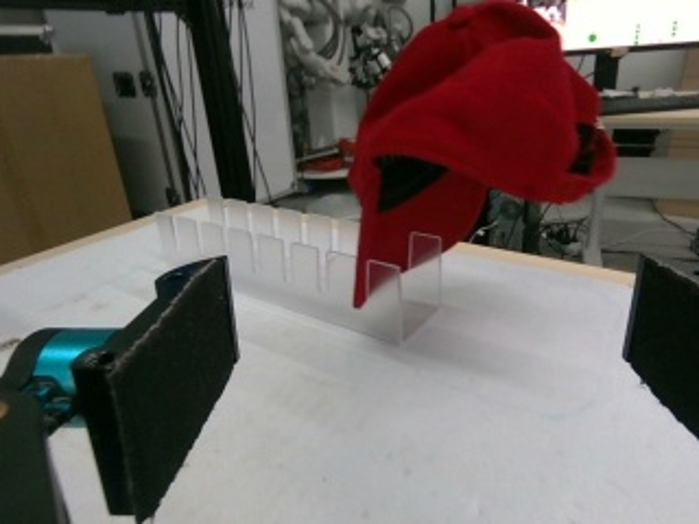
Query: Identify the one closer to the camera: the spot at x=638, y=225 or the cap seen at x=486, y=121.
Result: The cap seen at x=486, y=121.
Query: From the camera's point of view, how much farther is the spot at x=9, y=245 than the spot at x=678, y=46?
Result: Approx. 0.32 metres.
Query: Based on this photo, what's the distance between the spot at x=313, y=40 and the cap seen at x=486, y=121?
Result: Approx. 3.04 metres.
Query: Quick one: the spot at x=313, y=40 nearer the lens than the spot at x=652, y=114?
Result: No.
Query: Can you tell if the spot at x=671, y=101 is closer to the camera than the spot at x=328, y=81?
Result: Yes.
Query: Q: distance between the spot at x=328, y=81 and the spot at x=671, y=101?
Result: Approx. 2.09 metres.
